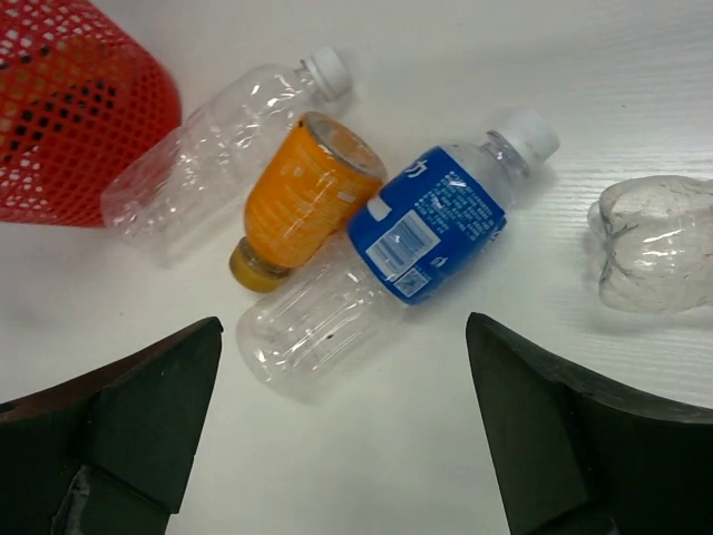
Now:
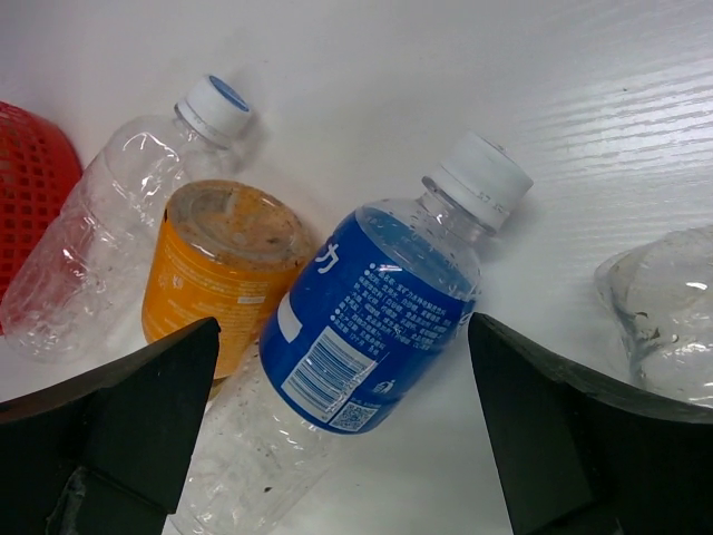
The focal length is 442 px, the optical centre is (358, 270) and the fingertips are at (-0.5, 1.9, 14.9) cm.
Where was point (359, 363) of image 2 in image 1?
[428, 238]
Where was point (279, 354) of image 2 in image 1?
[366, 230]
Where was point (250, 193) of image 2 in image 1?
[346, 131]
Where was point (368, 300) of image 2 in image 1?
[445, 194]
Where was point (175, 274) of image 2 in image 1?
[298, 166]
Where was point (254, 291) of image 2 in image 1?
[350, 190]
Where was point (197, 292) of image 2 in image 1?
[312, 181]
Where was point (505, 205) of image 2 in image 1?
[540, 155]
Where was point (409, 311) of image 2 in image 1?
[470, 206]
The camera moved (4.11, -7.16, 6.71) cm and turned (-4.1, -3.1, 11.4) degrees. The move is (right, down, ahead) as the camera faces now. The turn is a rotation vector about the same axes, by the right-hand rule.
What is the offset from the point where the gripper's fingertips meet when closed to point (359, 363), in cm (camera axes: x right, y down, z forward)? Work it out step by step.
Same point in image 1: (428, 238)
Lens distortion: small
Corrected for the turn = (428, 238) rotated by (4.1, 3.1, -11.4) degrees = (442, 190)
Shift in y = 190 - 363 = -173 px
Pixels from centre = 190 - 270 = -80 px
Depth = (focal length * move down - pixels from centre * move ahead) / shift = (442 * (-7.16) - (-80) * 6.71) / (-173) = (-3164.72 - (-536.8)) / (-173) = -2627.92 / (-173) = 15.2 cm
Right of the camera = (x - centre x) * depth / focal length = (359 - 358) * 15.2 / 442 = 0.0 cm
Down from the camera = (y - centre y) * depth / focal length = (363 - 270) * 15.2 / 442 = 3.2 cm
Offset = (right, down, depth) - fingertips = (0.0, 3.2, 15.2) - (-0.5, 1.9, 14.9) = (0.5, 1.3, 0.3) cm
Would the fingertips close on that exact spot? yes
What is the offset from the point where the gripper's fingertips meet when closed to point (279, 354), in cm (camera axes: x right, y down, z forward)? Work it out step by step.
Same point in image 1: (366, 230)
Lens distortion: small
Corrected for the turn = (366, 230) rotated by (4.1, 3.1, -11.4) degrees = (379, 195)
Shift in y = 195 - 354 = -159 px
Pixels from centre = 195 - 270 = -75 px
Depth = (focal length * move down - pixels from centre * move ahead) / shift = (442 * (-7.16) - (-75) * 6.71) / (-159) = (-3164.72 - (-503.25)) / (-159) = -2661.47 / (-159) = 16.7 cm
Right of the camera = (x - centre x) * depth / focal length = (279 - 358) * 16.7 / 442 = -3.0 cm
Down from the camera = (y - centre y) * depth / focal length = (354 - 270) * 16.7 / 442 = 3.2 cm
Offset = (right, down, depth) - fingertips = (-3.0, 3.2, 16.7) - (-0.5, 1.9, 14.9) = (-2.5, 1.3, 1.8) cm
Would the fingertips close on that exact spot? no
